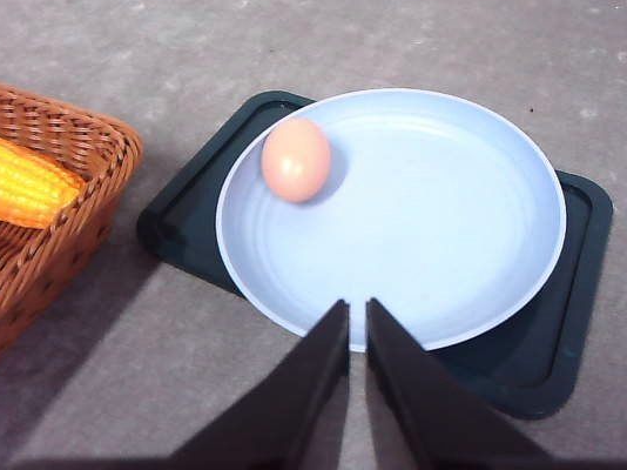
If an object at the centre and the wicker basket at pixel x=33, y=263 were listed from right to left, would the wicker basket at pixel x=33, y=263 be listed after or before the centre object?
=> after
Laying a cloth over one half of the frame, left or right, which half leaves the part of the wicker basket at pixel x=33, y=263 uncovered?
=> right
